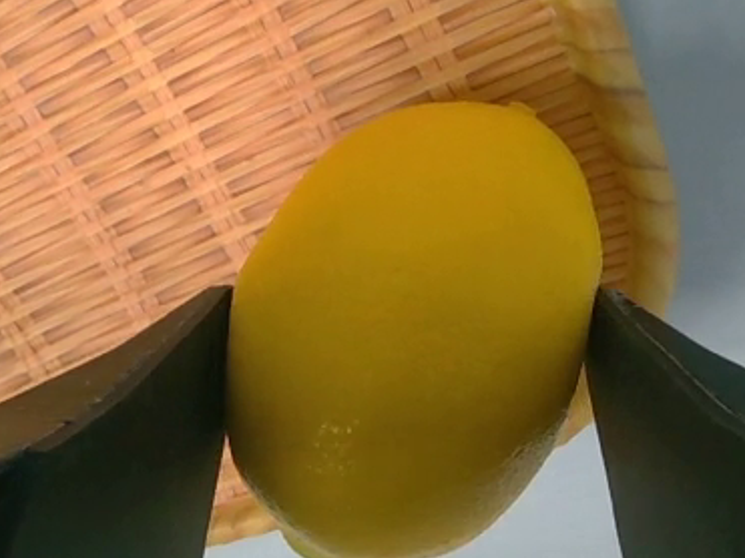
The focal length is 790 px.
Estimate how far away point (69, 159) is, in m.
0.190
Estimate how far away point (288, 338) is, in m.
0.122
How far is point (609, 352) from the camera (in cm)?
13.2
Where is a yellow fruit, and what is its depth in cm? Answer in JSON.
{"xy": [414, 298], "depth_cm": 12.0}
